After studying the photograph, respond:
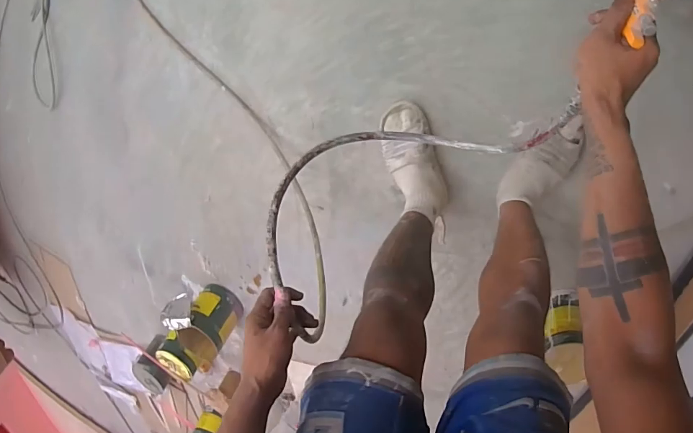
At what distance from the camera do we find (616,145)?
1.175 feet

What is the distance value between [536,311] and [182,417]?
81.42 inches

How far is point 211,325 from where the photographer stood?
4.294ft

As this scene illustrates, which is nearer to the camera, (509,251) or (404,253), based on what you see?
(509,251)

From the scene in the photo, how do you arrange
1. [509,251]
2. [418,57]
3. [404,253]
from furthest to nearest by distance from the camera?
[418,57], [404,253], [509,251]

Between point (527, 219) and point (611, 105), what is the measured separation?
17.32 inches

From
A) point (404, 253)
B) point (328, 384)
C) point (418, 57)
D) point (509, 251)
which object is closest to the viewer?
point (328, 384)

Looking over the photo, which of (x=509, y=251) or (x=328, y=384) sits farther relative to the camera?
(x=509, y=251)

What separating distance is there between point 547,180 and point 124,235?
1.366m

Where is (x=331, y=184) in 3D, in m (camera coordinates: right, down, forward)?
(-0.038, -0.079, 1.117)

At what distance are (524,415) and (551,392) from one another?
5.5 centimetres

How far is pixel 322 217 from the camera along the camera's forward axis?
117.2 cm

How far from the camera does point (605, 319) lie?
33.8 cm

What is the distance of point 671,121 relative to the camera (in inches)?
29.68

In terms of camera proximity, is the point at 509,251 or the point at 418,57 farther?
the point at 418,57

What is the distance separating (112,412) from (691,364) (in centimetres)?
297.9

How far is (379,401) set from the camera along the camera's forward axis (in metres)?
0.509

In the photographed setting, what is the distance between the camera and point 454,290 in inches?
45.21

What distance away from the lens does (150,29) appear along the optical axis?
1025mm

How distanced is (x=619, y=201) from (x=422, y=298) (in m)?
0.421

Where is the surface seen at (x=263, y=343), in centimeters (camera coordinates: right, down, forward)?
(-10.3, 14.6, 50.1)

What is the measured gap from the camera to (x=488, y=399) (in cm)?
47.4

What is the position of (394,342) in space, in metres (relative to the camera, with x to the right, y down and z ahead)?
(0.059, 0.167, 0.572)
